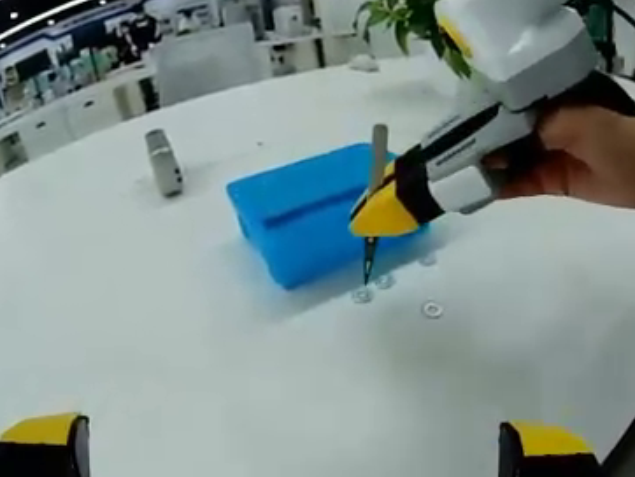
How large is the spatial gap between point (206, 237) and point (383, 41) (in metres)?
2.798

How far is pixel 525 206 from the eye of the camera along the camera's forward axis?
0.364m

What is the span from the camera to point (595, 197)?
18.3cm

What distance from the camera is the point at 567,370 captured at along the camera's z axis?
0.657 feet

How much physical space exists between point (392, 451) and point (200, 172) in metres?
0.461

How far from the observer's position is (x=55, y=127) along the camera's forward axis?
6.520 ft

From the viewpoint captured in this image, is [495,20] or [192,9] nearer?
[495,20]

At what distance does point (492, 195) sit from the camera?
17.9cm

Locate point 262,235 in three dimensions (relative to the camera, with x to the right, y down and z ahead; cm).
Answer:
(-4.1, -0.2, 27.5)

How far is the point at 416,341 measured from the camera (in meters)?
0.245

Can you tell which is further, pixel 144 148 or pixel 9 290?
pixel 144 148

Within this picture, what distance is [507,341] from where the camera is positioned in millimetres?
231

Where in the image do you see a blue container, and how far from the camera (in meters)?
(293, 211), 0.390 meters

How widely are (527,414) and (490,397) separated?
2.8cm

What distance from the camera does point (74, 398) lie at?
21.8 centimetres

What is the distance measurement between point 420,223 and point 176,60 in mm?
1586

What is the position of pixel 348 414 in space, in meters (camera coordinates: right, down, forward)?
(0.020, 0.106, 0.205)

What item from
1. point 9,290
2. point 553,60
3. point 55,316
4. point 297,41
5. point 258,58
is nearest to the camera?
point 553,60

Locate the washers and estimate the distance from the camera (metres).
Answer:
[363,295], 0.287 metres
